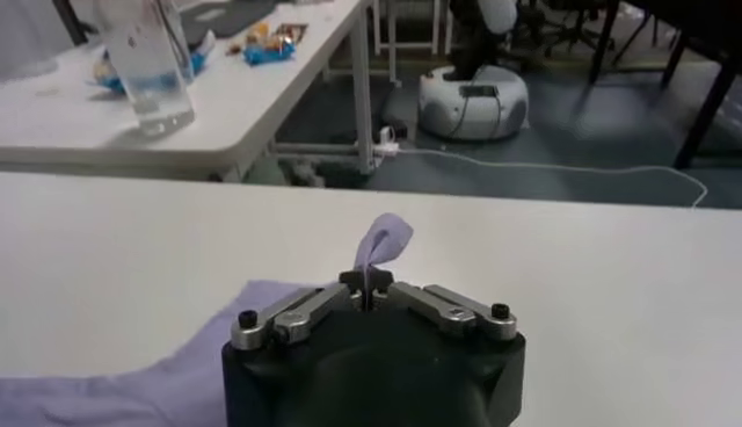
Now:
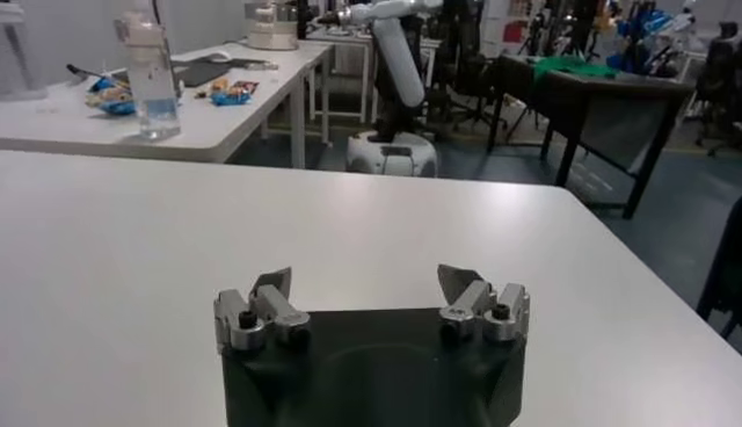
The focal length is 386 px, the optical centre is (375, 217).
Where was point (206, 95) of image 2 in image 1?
[241, 50]
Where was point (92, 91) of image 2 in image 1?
[103, 57]
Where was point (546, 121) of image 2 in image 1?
[671, 34]
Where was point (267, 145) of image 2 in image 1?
[328, 89]
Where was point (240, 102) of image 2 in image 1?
[282, 58]
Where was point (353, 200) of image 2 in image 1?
[460, 273]
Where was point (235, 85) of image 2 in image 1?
[278, 31]
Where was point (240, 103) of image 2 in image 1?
[282, 59]
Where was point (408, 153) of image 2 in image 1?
[493, 93]
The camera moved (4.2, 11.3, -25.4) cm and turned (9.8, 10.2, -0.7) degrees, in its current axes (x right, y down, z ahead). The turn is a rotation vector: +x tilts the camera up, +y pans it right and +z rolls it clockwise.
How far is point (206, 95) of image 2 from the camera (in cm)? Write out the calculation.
In image 1: (241, 50)
Lens distortion: small
With the camera's turn undone = (241, 50) rotated by (-9.8, -10.2, 0.7) degrees = (171, 112)
Shift in x = 171 − 206 = -35 px
Pixels from centre = 171 − 375 = -204 px
Depth = (focal length × move right − pixels from centre × move ahead) ÷ shift = (386 × 4.2 − (-204) × (-25.4)) ÷ (-35) = (1621.2 − 5181.6) ÷ (-35) = -3560.4 ÷ (-35) = 101.7 cm
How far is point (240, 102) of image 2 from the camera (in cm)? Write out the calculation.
In image 1: (282, 58)
Lens distortion: small
With the camera's turn undone = (282, 58) rotated by (-9.8, -10.2, 0.7) degrees = (214, 123)
Shift in x = 214 − 240 = -26 px
Pixels from centre = 214 − 375 = -161 px
Depth = (focal length × move right − pixels from centre × move ahead) ÷ shift = (386 × 4.2 − (-161) × (-25.4)) ÷ (-26) = (1621.2 − 4089.4) ÷ (-26) = -2468.2 ÷ (-26) = 94.9 cm
